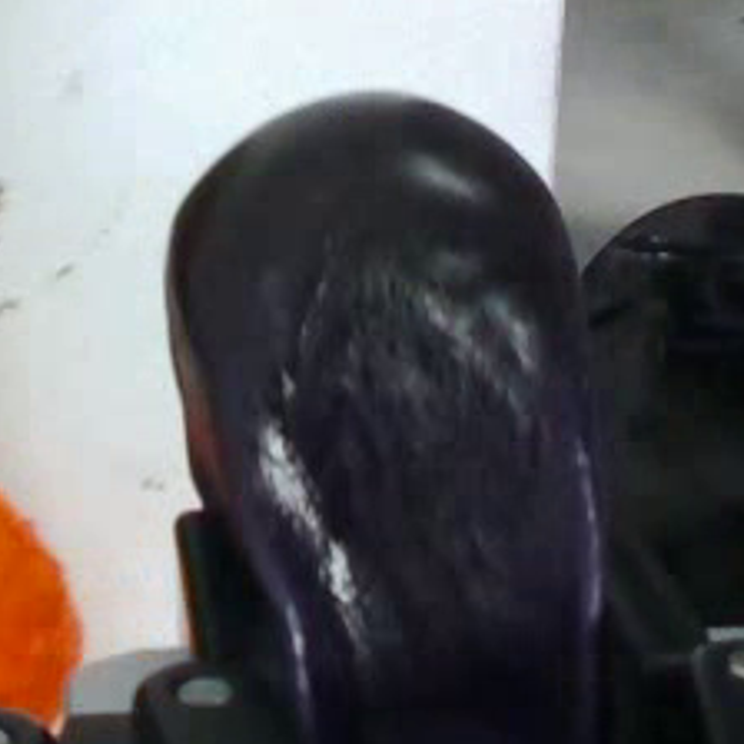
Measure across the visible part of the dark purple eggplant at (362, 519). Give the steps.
Actual size ≈ 3.2 cm
Edge pixels: (226, 530), (594, 502)
Size in the image = √((594 - 226)² + (530 - 502)²) = 369 px
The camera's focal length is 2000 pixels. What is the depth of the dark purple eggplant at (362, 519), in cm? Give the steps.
Distance from the camera = focal length × actual size / size in the image = 2000 × 3.2 / 369 = 17.3 cm
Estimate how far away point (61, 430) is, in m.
0.35
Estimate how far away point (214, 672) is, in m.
0.16
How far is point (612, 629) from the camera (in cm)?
17.2
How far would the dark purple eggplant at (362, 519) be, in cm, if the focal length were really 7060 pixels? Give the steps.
Distance from the camera = focal length × actual size / size in the image = 7060 × 3.2 / 369 = 61.2 cm
